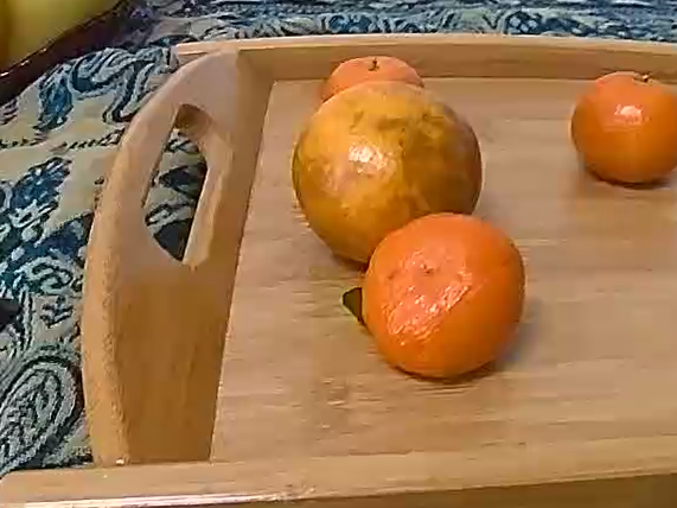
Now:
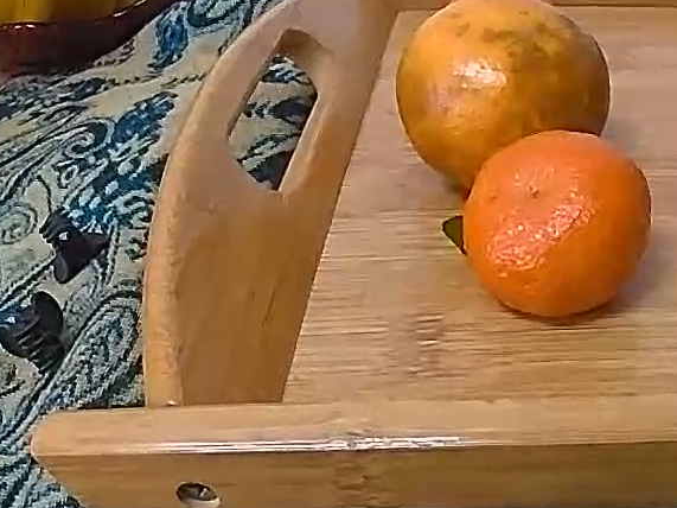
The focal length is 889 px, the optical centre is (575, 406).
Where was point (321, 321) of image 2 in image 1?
[235, 383]
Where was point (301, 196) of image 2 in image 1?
[207, 266]
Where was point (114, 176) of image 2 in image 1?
[18, 241]
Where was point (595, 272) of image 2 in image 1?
[480, 338]
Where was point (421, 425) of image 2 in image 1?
[347, 477]
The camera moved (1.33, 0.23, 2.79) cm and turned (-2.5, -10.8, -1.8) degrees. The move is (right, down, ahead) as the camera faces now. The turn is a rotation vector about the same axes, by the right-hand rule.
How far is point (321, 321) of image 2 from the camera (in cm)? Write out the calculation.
Match in image 1: (235, 383)
Lens distortion: too large to triangulate
Estimated depth ≈ 19.1 cm
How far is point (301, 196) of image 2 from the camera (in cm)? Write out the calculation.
Match in image 1: (207, 266)
Lens distortion: too large to triangulate
Estimated depth ≈ 21.3 cm
